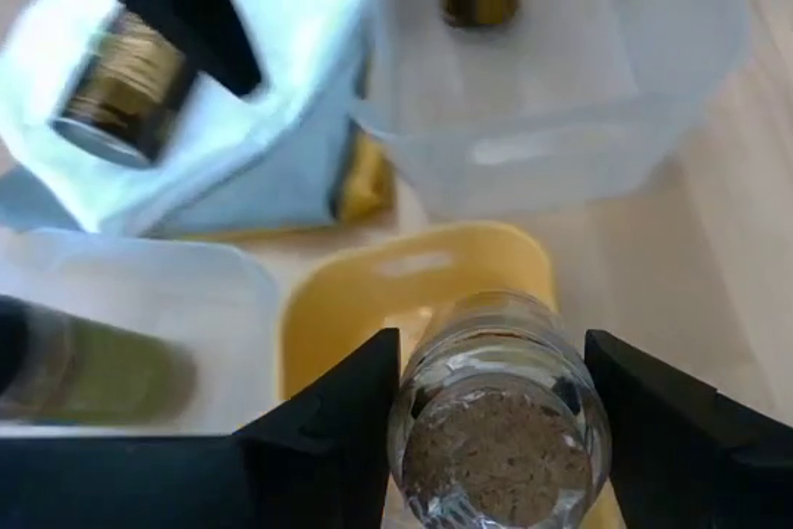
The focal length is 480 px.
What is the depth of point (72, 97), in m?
0.253
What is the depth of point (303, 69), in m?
0.282
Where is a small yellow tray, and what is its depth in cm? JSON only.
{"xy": [378, 288], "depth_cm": 20.3}
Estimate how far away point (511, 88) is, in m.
0.264
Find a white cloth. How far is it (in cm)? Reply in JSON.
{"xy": [116, 199], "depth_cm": 26.6}
